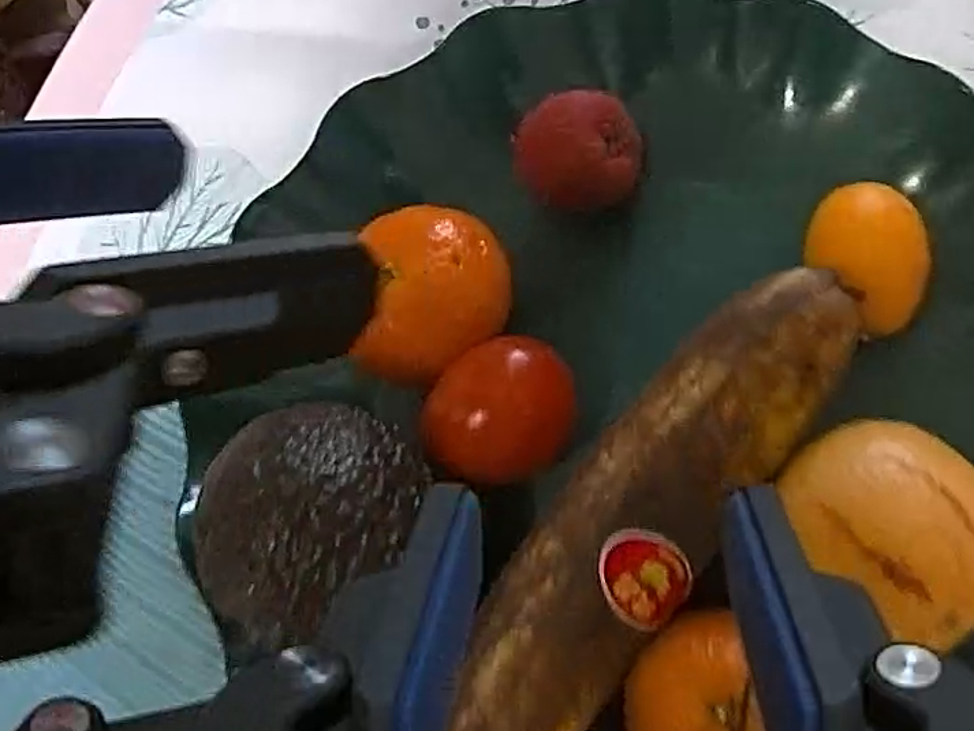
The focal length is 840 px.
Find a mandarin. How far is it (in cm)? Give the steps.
Pixel: (436, 290)
Edge pixels: (426, 386), (439, 207)
Size in the image = √((439 − 426)² + (386 − 207)²) = 179 px
Actual size ≈ 4.4 cm
Distance = focal length × actual size ÷ size in the image = 840 × 4.4 ÷ 179 = 20.6 cm
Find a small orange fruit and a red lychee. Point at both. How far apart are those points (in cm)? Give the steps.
Small orange fruit: pixel (869, 239), depth ≈ 18.5 cm
Red lychee: pixel (579, 150), depth ≈ 21.1 cm
Gap across the image ≈ 7.1 cm
Depth gap = 21.1 − 18.5 = 2.6 cm
Distance = √(gap across the image² + depth gap²) = √(7.1² + 2.6²) = 7.6 cm
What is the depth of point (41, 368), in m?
0.070
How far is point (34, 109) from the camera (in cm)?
31.2
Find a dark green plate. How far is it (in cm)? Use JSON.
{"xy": [873, 89], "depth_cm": 20.8}
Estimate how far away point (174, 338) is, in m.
0.087
